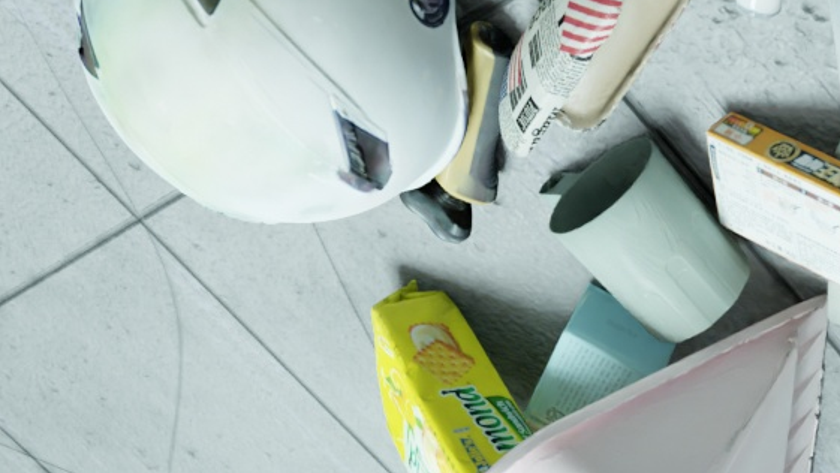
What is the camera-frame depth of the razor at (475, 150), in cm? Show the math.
Edges: (509, 37), (433, 233)
Physical span across the view: about 13.7 cm
Apparent span = sqrt((509 - 433)^2 + (233 - 37)^2) = 210 px
Focal length: about 1370 px
Distance from the camera = focal length * physical span / apparent span = 1370 * 13.7 / 210 = 89.4 cm
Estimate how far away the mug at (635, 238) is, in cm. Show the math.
Edges: (585, 165), (715, 324)
Physical span across the view: about 13.1 cm
Apparent span = sqrt((715 - 585)^2 + (324 - 165)^2) = 205 px
Distance from the camera = focal length * physical span / apparent span = 1370 * 13.1 / 205 = 87.5 cm
